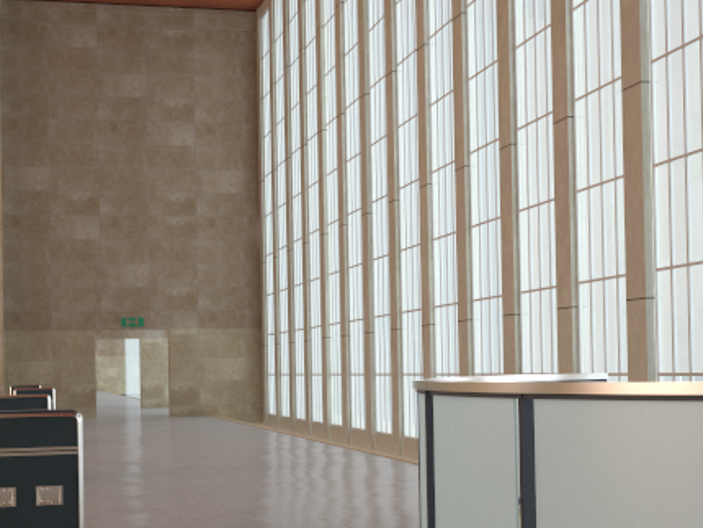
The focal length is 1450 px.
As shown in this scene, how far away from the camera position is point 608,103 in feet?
82.1

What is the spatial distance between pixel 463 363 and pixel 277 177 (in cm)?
2702

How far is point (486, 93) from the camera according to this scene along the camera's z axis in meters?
31.9

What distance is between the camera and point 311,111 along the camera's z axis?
170 feet

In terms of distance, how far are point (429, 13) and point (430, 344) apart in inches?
324

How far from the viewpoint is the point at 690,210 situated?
2183 centimetres

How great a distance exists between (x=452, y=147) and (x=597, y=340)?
1005 centimetres

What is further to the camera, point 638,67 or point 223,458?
point 223,458

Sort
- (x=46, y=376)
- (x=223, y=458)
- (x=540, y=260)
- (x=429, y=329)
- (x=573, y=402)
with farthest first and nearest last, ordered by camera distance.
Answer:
1. (x=46, y=376)
2. (x=429, y=329)
3. (x=223, y=458)
4. (x=540, y=260)
5. (x=573, y=402)

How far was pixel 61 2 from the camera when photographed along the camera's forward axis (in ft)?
201

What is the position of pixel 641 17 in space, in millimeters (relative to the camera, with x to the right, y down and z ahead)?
(4705, -3993, 23420)

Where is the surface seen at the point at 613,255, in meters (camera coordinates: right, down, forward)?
(4.53, -0.14, 24.78)

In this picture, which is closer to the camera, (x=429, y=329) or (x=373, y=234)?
(x=429, y=329)

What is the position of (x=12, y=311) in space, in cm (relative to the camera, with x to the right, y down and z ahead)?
(-1385, 198, 6034)

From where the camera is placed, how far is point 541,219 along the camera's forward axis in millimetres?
28349

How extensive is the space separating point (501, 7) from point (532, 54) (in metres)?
1.95

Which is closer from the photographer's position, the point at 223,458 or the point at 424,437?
the point at 424,437

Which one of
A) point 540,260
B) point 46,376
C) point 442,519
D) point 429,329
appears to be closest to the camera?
point 442,519

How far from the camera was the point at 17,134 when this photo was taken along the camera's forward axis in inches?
2398

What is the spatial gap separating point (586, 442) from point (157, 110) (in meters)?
53.8

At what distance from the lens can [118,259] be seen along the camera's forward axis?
6139 centimetres

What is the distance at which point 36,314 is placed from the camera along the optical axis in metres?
60.5

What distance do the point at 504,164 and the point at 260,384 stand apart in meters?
33.6
